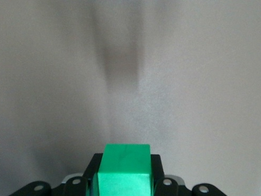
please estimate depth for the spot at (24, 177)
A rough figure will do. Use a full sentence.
The spot at (24, 177) sits 31 cm from the camera.
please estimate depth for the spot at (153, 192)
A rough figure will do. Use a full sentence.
The spot at (153, 192) sits 13 cm from the camera.
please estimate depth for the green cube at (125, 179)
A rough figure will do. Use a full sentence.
The green cube at (125, 179) sits 13 cm from the camera.
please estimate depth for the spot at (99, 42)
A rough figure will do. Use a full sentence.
The spot at (99, 42) sits 23 cm from the camera.
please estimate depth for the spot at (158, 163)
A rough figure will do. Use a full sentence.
The spot at (158, 163) sits 14 cm from the camera.
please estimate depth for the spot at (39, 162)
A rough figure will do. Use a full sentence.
The spot at (39, 162) sits 30 cm from the camera.
